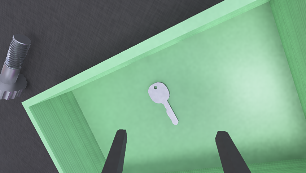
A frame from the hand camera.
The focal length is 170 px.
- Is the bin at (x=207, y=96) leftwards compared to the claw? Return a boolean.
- false
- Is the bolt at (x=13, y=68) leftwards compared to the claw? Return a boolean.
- true
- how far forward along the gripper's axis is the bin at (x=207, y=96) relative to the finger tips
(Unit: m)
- Roughly 0.071 m.
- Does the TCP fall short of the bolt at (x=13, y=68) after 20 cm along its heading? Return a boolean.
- false
